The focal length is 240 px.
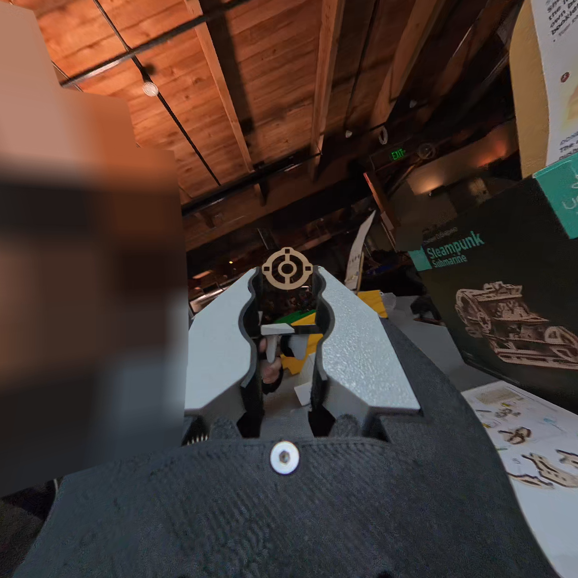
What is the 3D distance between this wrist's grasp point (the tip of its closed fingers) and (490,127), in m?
6.84

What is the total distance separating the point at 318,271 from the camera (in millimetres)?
124

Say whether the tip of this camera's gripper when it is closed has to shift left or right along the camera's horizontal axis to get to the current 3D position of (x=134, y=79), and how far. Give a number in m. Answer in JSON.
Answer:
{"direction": "left", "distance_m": 1.432}

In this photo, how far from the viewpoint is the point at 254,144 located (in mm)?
3751

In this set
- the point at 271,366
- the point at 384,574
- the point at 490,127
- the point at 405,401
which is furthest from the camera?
the point at 490,127

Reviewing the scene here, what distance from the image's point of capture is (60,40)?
1822 millimetres

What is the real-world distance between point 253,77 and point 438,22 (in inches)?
95.21

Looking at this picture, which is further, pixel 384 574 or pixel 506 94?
pixel 506 94

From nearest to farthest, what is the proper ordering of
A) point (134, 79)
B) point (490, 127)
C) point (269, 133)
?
point (134, 79), point (269, 133), point (490, 127)

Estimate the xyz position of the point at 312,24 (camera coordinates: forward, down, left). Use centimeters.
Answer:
(249.2, -271.8, -24.3)

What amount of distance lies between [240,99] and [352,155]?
105.71 inches

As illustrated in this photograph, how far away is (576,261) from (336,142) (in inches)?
205.72

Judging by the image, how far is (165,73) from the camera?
231.1cm

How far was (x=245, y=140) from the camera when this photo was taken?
11.777 ft

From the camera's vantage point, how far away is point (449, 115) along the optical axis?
15.319ft

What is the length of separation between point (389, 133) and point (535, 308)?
552.2 cm

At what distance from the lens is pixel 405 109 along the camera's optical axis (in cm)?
421.1

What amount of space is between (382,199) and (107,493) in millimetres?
5483

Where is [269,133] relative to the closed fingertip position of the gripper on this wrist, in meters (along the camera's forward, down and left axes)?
(3.519, -2.346, 0.288)

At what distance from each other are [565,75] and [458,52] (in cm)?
525.8

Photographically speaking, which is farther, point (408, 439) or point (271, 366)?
point (271, 366)

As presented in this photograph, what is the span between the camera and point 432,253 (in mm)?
264

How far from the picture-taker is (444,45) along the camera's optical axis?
11.016 ft

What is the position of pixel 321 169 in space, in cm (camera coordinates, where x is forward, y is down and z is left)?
(497.5, -244.3, -66.4)

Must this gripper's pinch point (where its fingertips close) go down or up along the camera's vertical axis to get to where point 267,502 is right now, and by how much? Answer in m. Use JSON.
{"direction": "down", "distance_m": 0.052}

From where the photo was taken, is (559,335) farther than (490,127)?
No

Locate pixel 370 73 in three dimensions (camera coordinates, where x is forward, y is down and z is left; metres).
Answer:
(3.381, -3.003, -1.131)
